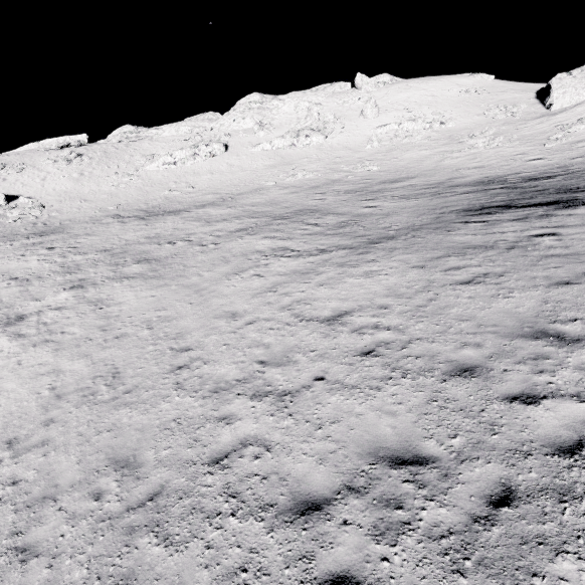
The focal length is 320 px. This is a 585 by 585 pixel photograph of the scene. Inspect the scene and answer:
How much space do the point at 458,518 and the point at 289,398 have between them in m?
3.96

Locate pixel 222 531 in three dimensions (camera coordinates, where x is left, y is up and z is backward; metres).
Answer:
(1.14, -3.88, -5.20)

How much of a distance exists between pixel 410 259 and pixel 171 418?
9.74 metres

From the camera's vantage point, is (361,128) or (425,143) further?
(361,128)

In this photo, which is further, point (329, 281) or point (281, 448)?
point (329, 281)

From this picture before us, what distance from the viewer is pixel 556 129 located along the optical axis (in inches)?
1379

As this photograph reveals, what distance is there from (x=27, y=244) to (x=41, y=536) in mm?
29202

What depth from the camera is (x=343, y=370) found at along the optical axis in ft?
25.7

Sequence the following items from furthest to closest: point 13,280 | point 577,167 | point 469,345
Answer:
point 577,167 → point 13,280 → point 469,345

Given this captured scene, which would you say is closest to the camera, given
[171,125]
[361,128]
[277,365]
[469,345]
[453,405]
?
[453,405]

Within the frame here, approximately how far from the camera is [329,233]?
1815cm

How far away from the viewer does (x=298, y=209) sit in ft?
86.4

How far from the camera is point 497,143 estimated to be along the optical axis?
119ft

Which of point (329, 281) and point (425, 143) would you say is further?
point (425, 143)

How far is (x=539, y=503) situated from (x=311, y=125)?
188ft

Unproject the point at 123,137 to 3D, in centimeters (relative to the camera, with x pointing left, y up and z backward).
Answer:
(3069, 2810, -5796)

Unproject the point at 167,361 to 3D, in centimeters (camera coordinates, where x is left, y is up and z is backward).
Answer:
(411, -226, -1050)

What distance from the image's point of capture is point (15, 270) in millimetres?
21686

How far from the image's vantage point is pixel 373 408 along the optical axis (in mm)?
6490

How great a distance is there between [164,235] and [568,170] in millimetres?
30088

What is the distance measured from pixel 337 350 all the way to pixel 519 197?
51.2 ft

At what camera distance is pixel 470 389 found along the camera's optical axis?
6.21 m

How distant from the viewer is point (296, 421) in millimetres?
6824
